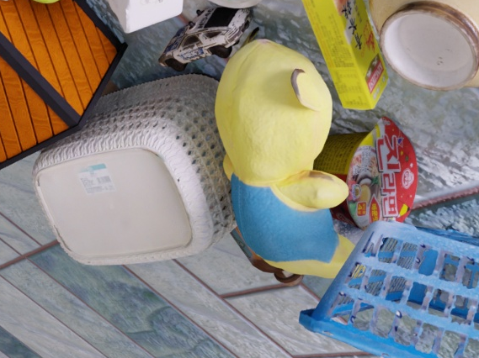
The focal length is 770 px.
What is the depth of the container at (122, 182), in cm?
83.0
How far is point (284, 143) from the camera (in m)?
0.641
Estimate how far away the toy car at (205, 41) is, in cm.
71.6
